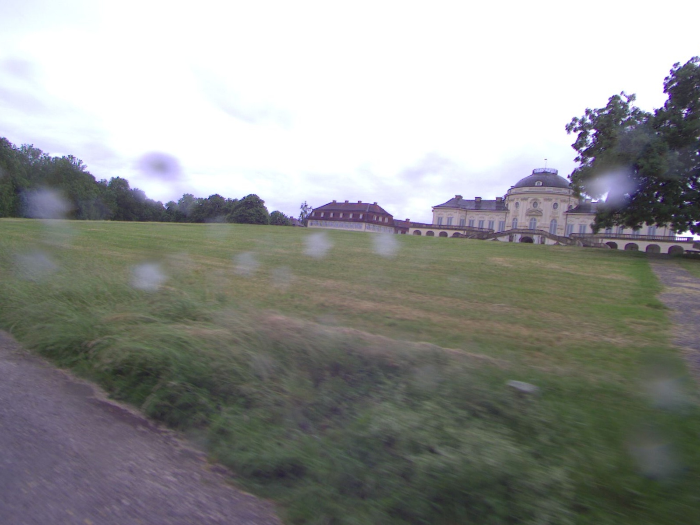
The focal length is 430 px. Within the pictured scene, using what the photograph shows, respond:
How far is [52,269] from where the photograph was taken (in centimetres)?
812

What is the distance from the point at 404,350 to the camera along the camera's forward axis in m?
4.96

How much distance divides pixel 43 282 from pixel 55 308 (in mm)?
1358

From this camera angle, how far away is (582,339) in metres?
7.46

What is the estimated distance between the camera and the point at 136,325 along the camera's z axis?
5608 mm

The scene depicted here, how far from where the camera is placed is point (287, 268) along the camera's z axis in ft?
48.2

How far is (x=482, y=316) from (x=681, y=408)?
15.3 ft

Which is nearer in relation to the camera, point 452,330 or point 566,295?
point 452,330

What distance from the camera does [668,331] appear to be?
857 cm

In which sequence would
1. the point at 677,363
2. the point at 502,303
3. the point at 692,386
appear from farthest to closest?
the point at 502,303, the point at 677,363, the point at 692,386

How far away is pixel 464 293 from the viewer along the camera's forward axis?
37.7 ft

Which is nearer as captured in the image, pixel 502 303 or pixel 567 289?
pixel 502 303

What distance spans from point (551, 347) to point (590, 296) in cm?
691

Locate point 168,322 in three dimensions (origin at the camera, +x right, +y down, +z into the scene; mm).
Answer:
(-2362, 746, 5554)

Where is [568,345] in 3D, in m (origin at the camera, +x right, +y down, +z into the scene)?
(3.50, 1.28, 6.94)

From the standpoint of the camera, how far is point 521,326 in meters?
8.30

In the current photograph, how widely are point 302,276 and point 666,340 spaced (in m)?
8.93

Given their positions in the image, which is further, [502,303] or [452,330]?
[502,303]

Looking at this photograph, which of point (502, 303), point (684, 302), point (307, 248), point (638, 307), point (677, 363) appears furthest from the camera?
point (307, 248)

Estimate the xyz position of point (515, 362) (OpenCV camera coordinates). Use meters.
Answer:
(1.89, 1.10, 4.95)

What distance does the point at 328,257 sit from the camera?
18718 millimetres

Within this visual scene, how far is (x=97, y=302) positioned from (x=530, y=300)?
9500 mm

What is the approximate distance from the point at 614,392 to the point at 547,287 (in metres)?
9.92
